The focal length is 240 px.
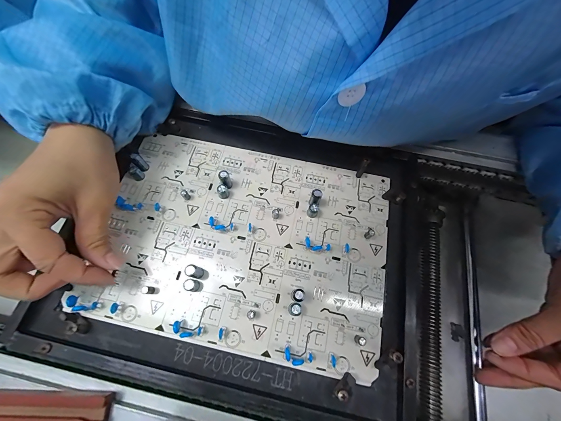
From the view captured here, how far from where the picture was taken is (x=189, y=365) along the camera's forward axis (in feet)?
0.635

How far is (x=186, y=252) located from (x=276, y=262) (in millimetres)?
84

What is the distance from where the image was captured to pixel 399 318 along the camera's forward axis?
0.204 meters

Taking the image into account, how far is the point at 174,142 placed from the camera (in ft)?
0.890

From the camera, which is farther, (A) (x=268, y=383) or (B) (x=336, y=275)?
(B) (x=336, y=275)

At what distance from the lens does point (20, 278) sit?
167 millimetres

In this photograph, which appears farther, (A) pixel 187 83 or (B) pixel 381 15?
(A) pixel 187 83

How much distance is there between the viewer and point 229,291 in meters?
0.215

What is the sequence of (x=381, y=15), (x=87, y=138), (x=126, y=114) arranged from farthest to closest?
(x=126, y=114) → (x=87, y=138) → (x=381, y=15)

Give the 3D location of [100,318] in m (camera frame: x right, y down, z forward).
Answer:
(-0.151, 0.091, 0.205)

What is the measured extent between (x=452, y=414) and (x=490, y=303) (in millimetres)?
144

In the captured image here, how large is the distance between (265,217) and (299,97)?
0.368 feet

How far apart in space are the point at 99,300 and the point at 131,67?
0.671 feet

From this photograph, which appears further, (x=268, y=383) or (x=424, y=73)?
(x=268, y=383)

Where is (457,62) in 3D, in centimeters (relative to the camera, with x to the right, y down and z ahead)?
(11.1, -9.2, 15.3)

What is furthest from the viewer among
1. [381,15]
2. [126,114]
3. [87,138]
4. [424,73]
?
[126,114]

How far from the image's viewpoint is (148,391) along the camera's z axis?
0.186 metres

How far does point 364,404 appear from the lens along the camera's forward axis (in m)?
0.186

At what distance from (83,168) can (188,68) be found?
0.115 metres

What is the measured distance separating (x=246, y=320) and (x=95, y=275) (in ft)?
0.396

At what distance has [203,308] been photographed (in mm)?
210

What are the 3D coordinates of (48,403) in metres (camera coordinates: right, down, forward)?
(-0.164, 0.137, 0.173)

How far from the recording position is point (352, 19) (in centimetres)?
13.4
